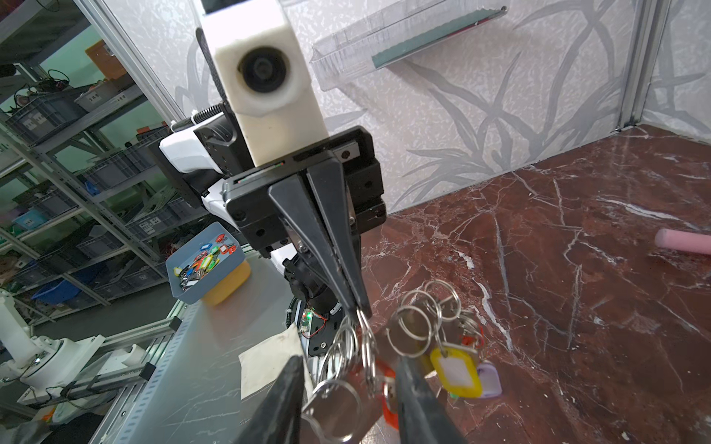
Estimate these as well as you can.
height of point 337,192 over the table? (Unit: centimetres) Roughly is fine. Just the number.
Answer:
34
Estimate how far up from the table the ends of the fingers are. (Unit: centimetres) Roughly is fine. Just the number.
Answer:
31
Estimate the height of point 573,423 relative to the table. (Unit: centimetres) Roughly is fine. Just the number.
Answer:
0
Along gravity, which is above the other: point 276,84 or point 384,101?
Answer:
point 276,84
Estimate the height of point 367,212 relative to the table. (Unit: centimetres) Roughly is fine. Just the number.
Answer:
30
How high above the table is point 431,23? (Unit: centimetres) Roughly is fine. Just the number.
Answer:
35
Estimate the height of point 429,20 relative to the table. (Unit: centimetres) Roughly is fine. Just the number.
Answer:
35
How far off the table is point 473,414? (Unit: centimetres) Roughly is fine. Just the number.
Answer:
0
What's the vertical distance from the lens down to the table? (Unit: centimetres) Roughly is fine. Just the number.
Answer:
40
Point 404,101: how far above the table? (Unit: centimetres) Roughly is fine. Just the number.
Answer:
22
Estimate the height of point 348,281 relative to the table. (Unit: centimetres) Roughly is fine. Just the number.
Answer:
32
